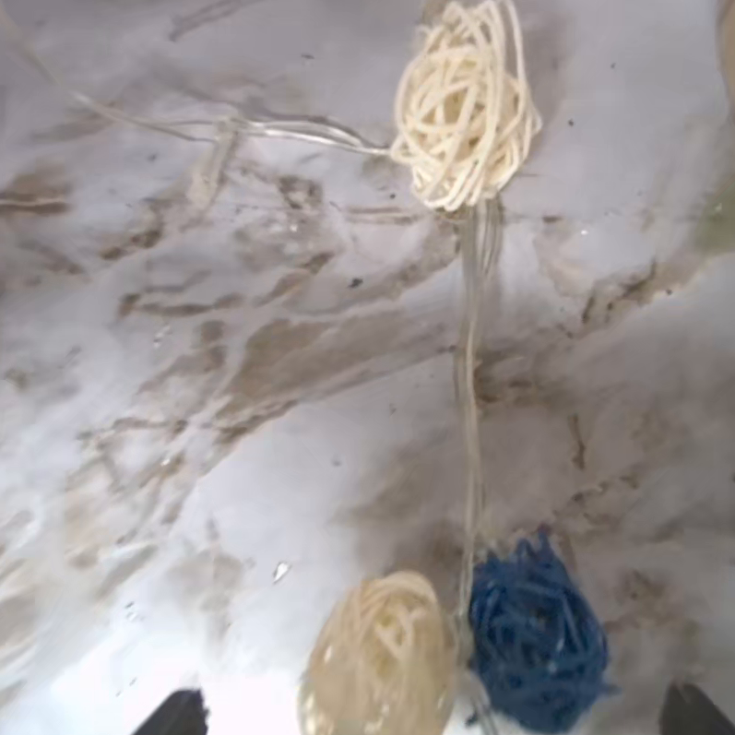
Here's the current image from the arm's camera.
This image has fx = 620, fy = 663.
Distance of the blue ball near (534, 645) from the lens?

Around 4.4 inches.

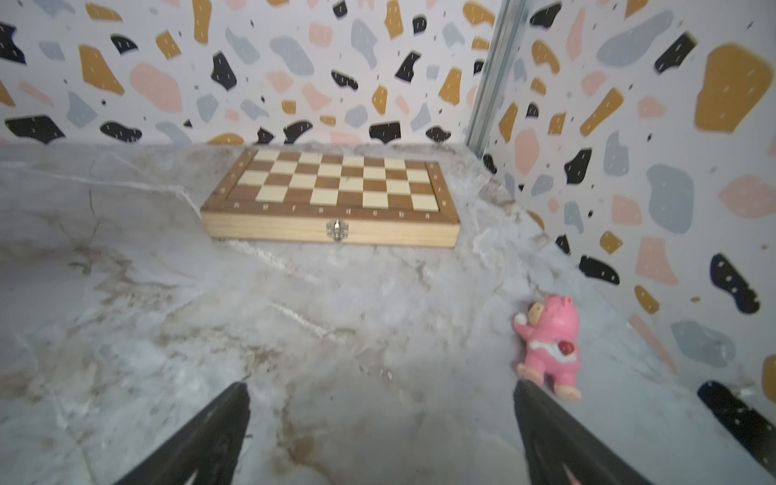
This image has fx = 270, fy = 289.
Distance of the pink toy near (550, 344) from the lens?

Around 7.2 inches.

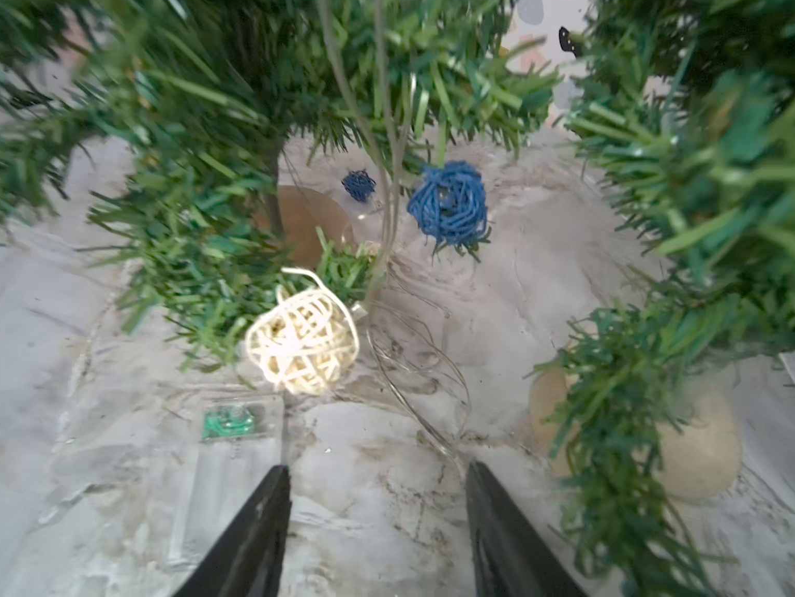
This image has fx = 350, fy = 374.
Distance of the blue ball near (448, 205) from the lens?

Around 5.0 inches.

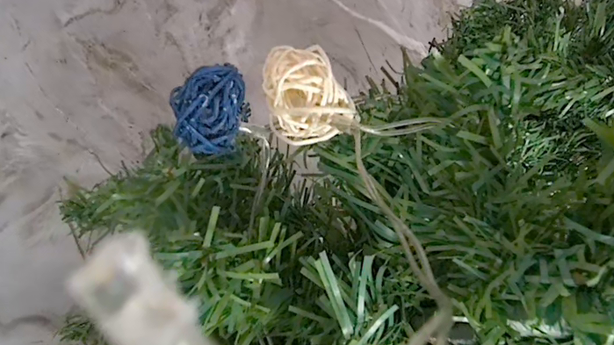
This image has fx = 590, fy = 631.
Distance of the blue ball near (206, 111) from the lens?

Around 7.7 inches.

